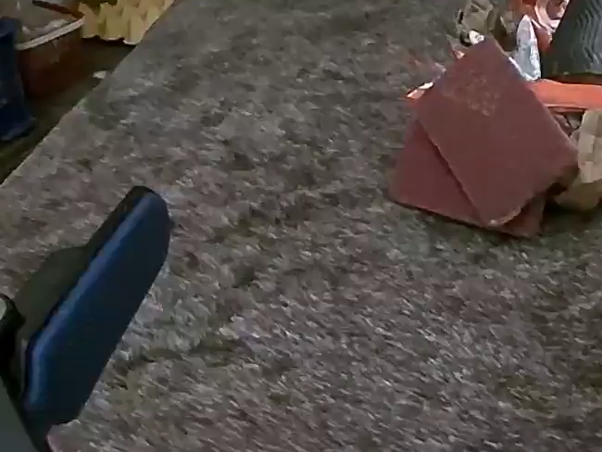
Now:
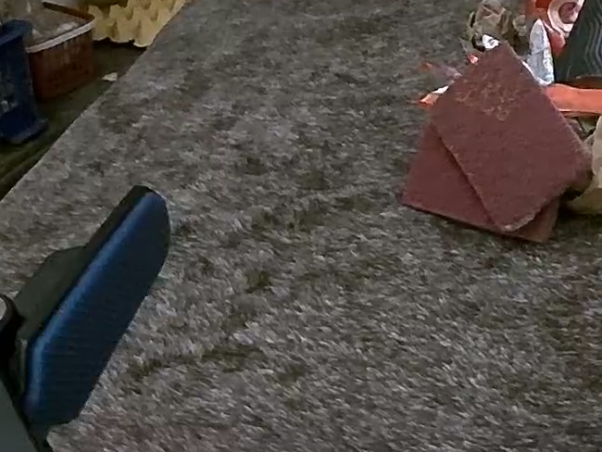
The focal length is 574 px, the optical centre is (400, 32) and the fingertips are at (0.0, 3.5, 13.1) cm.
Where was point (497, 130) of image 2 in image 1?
[483, 125]
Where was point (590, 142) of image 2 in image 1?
[576, 137]
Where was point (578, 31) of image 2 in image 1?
[565, 27]
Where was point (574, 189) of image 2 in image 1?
[560, 184]
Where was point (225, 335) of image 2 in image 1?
[211, 330]
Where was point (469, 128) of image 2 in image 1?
[455, 123]
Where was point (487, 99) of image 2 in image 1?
[473, 94]
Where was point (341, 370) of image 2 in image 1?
[326, 365]
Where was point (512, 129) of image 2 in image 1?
[498, 124]
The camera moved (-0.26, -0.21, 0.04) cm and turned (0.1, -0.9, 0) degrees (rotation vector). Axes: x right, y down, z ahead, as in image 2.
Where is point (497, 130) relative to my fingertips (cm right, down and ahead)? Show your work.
Same point in image 1: (483, 125)
Lens distortion: small
Corrected for the turn = (483, 125) rotated by (-0.1, 0.9, 0) degrees = (492, 126)
Shift in x = 492 - 497 = -5 px, too small to triangulate
Depth by eye ≈ 27.3 cm
Right of the camera = (x - centre x) * depth / focal length = (497 - 400) * 27.3 / 574 = 4.6 cm
Down from the camera = (y - centre y) * depth / focal length = (130 - 32) * 27.3 / 574 = 4.7 cm
Offset = (right, down, depth) - fingertips = (4.6, 4.7, 27.3) - (0.0, 3.5, 13.1) = (4.6, 1.2, 14.2) cm
Would closing now pinch that exact spot? no
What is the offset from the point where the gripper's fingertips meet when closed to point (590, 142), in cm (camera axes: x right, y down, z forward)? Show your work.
Same point in image 1: (576, 137)
Lens distortion: small
Corrected for the turn = (576, 137) rotated by (-0.1, 0.9, 0) degrees = (586, 139)
Shift in x = 586 - 590 = -4 px, too small to triangulate
Depth by eye ≈ 26.3 cm
Right of the camera ≈ 9.2 cm
Down from the camera ≈ 5.3 cm
Offset = (right, down, depth) - fingertips = (9.2, 5.3, 26.3) - (0.0, 3.5, 13.1) = (9.2, 1.8, 13.2) cm
Would closing now pinch that exact spot? no
